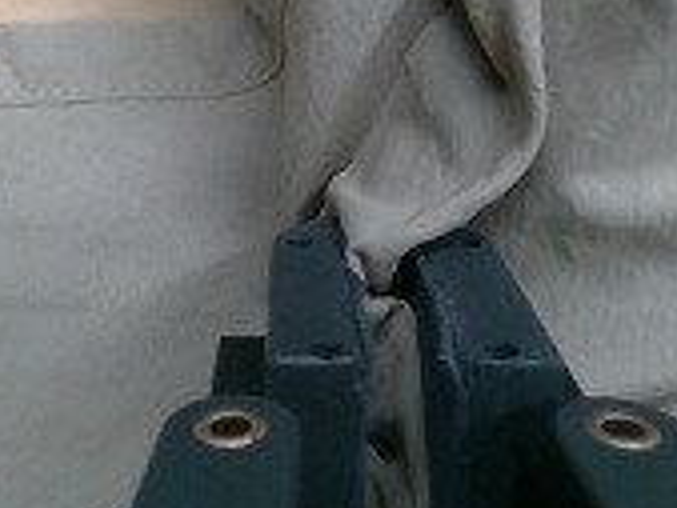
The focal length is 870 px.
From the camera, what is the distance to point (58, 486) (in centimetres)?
8.8

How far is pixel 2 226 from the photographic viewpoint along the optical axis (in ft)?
0.317

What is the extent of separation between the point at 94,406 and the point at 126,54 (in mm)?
52

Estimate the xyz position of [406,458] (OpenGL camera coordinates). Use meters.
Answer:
(0.007, -0.021, -0.089)

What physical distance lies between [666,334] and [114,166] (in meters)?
0.068

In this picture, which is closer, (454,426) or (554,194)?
(454,426)

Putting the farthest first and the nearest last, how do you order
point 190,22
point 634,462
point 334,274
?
point 190,22, point 334,274, point 634,462

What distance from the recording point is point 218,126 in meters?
0.116

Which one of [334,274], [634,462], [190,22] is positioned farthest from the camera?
[190,22]

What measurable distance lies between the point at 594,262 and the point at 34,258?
0.064 metres

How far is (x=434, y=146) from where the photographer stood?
100 millimetres

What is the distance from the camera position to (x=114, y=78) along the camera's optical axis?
11.3 centimetres

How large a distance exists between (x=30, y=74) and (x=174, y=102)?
0.062 feet

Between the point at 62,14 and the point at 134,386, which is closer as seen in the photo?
the point at 134,386

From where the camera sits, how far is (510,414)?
77mm

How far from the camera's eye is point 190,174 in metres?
0.111

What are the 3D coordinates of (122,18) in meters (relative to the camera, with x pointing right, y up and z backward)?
(-0.033, 0.036, -0.131)

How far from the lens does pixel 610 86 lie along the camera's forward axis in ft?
0.328

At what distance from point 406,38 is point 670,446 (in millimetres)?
54

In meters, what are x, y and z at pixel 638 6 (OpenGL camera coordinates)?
(0.033, 0.028, -0.098)

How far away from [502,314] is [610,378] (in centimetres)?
2.3

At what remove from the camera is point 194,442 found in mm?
69
